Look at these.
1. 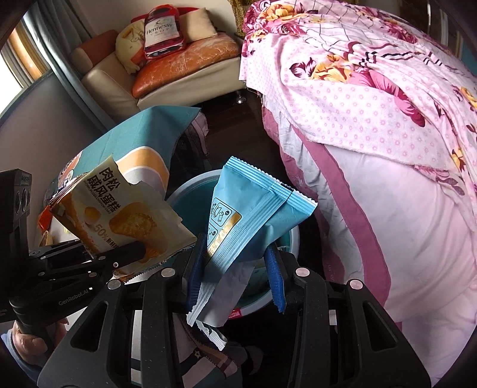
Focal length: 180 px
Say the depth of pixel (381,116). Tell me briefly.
About 13.8 centimeters.
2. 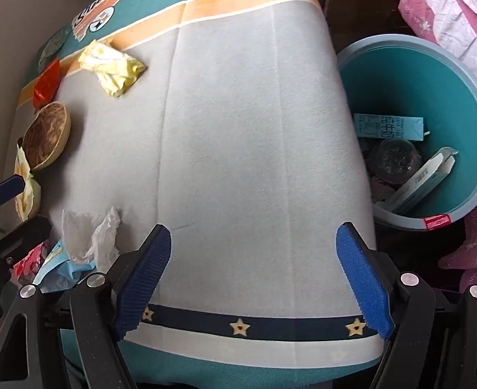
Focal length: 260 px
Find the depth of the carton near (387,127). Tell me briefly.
Close to 34.5 centimeters.
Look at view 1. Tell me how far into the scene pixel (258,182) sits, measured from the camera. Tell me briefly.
About 11.6 centimeters from the camera.
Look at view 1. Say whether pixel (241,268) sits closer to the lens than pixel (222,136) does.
yes
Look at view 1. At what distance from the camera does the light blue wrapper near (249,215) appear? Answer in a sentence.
It's roughly 10.4 centimeters from the lens.
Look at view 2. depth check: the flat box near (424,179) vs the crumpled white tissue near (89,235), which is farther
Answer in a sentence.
That would be the flat box.
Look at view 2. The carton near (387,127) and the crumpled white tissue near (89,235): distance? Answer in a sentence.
My estimate is 42.1 centimeters.
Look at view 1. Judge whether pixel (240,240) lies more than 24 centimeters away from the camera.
no
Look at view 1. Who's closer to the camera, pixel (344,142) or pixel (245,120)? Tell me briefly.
Pixel (344,142).
